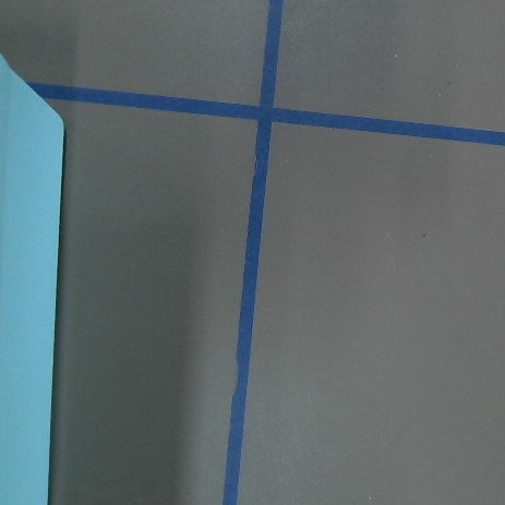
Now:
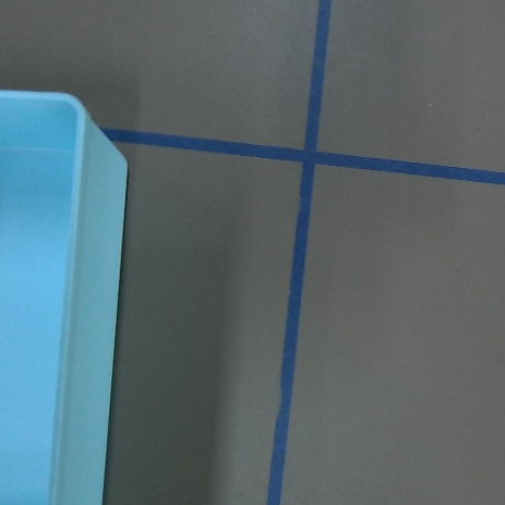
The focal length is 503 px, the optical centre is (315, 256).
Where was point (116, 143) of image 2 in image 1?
[49, 101]
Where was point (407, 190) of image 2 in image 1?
[372, 150]
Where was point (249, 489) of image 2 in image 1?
[205, 470]
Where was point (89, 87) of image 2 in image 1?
[19, 37]
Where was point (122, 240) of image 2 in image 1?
[61, 207]
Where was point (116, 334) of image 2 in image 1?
[57, 309]
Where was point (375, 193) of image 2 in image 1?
[338, 154]
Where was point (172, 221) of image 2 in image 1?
[116, 186]
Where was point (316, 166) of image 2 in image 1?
[273, 124]
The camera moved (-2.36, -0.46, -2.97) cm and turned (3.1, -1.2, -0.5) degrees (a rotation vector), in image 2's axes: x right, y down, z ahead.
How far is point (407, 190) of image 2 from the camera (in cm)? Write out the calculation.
In image 1: (372, 150)
Lens distortion: small
Corrected for the turn = (372, 150) rotated by (-3.1, 1.2, 0.5) degrees = (383, 178)
Shift in x = 383 − 407 = -24 px
Pixels from centre = 383 − 315 = 68 px
Depth = (focal length × move right − pixels from centre × move ahead) ÷ shift = (503 × (-2.36) − 68 × (-2.97)) ÷ (-24) = (-1187.08 − (-201.96)) ÷ (-24) = -985.12 ÷ (-24) = 41.0 cm
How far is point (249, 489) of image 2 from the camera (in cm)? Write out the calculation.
In image 1: (205, 470)
Lens distortion: small
Corrected for the turn = (205, 470) rotated by (-3.1, 1.2, 0.5) degrees = (211, 501)
Shift in x = 211 − 249 = -38 px
Pixels from centre = 211 − 315 = -104 px
Depth = (focal length × move right − pixels from centre × move ahead) ÷ shift = (503 × (-2.36) − (-104) × (-2.97)) ÷ (-38) = (-1187.08 − 308.88) ÷ (-38) = -1495.96 ÷ (-38) = 39.4 cm
